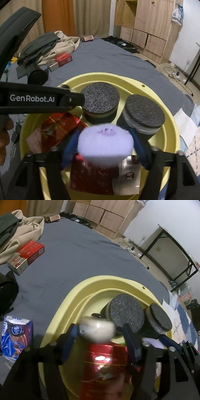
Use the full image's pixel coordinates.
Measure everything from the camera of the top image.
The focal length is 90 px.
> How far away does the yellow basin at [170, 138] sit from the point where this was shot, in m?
approx. 0.117 m
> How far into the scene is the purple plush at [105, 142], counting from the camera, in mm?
approx. 87 mm
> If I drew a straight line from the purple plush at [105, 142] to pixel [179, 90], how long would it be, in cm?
approx. 31.0 cm
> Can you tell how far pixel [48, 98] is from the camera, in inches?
approx. 3.3 in
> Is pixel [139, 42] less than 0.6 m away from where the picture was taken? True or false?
false
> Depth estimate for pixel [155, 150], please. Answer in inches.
approx. 2.6 in
